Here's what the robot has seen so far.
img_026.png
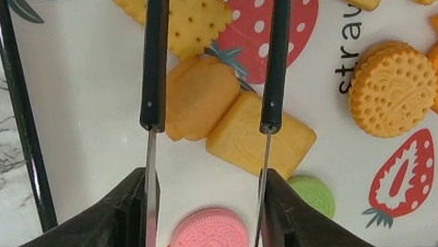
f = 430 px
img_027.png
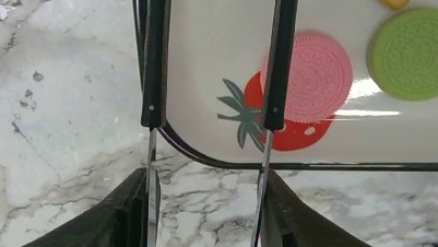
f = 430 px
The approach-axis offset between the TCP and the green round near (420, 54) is 71 millimetres.
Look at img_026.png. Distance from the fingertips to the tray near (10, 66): 93 millimetres.
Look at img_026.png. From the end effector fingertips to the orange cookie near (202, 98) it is 54 millimetres.
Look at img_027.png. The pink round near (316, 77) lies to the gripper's right.
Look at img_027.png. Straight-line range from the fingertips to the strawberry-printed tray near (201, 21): 93 millimetres.
